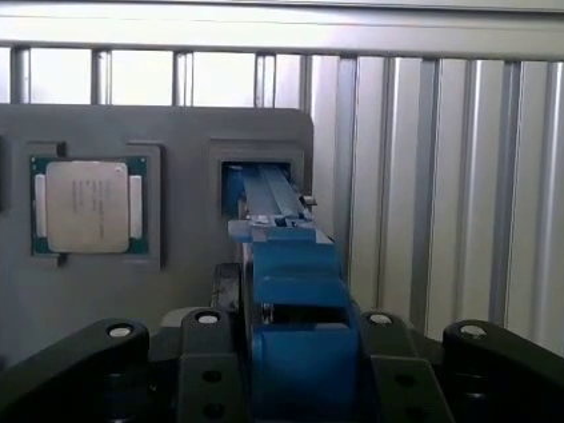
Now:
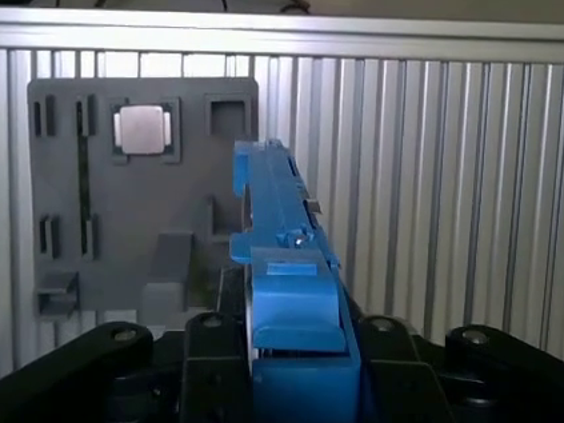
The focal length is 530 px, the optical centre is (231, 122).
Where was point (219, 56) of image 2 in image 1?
[239, 63]
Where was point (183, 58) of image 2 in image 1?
[174, 60]
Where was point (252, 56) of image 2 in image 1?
[303, 63]
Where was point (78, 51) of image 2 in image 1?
out of view
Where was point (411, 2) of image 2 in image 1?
hidden
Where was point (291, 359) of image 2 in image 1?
on the gripper
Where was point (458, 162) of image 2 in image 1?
out of view
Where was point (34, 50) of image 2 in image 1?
out of view
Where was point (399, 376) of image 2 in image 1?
on the gripper
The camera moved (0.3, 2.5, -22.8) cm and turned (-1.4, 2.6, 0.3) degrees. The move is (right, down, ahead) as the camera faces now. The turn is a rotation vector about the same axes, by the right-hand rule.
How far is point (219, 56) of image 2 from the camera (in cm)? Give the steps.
Same point in image 1: (239, 63)
Lens distortion: small
Without the rotation = (239, 63) rotated by (1.4, -2.6, -0.3) degrees = (215, 50)
Shift in y = 50 - 56 = -6 px, too small to triangulate
Depth by eye ≈ 48.0 cm
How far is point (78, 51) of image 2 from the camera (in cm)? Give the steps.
Same point in image 1: out of view, so can't triangulate
Depth by eye ≈ 47.2 cm
